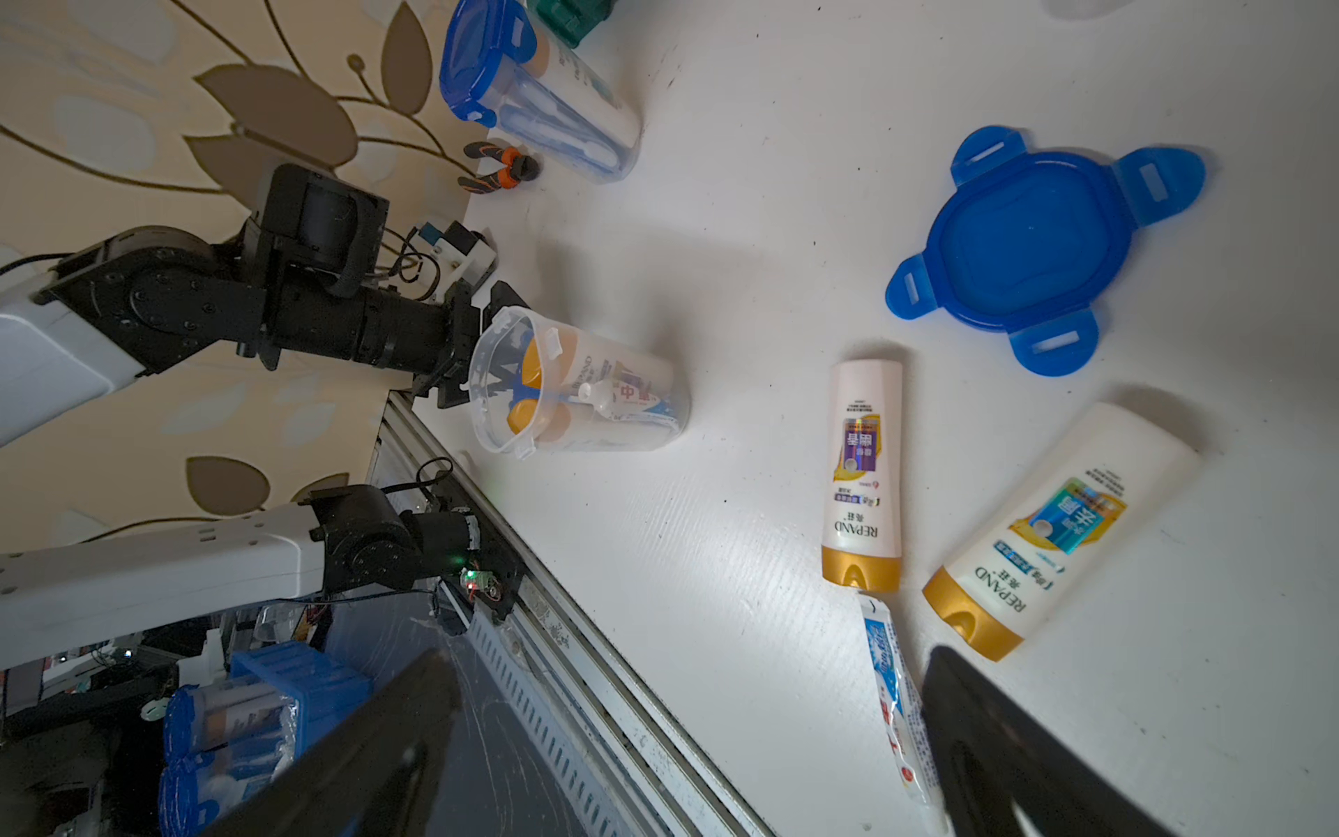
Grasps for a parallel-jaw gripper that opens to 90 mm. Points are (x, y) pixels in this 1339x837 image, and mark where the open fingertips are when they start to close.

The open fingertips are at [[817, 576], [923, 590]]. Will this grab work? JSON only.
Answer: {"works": false, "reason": "off_balance"}

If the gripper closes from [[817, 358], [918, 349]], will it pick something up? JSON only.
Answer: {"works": false, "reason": "slips"}

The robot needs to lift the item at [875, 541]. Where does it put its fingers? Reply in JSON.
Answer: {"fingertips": [[815, 470], [925, 476]]}

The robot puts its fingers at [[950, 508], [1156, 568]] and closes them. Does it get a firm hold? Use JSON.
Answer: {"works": true}

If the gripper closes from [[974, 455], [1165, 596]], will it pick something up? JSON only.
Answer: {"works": true}

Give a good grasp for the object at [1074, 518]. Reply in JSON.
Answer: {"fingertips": [[986, 485], [1117, 588]]}

